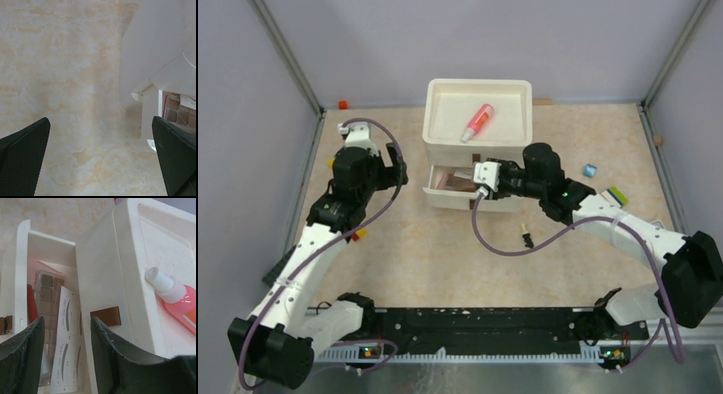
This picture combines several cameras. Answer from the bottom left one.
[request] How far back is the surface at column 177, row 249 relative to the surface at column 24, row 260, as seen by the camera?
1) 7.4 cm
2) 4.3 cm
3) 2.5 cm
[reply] 1
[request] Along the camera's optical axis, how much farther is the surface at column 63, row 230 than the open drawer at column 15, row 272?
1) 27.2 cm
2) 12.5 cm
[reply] 1
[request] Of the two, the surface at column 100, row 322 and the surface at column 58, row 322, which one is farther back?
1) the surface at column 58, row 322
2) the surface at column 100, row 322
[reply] 1
